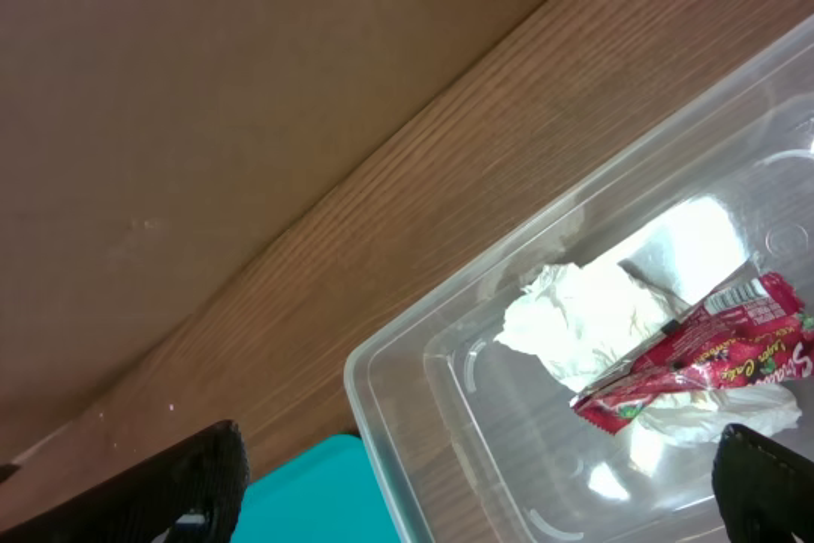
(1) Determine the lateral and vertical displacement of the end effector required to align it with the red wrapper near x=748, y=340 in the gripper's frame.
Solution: Right by 13.7 cm, down by 6.4 cm.
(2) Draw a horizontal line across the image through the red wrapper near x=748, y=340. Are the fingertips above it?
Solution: No.
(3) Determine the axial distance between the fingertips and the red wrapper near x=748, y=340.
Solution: Approx. 14.0 cm.
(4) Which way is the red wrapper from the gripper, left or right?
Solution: Right.
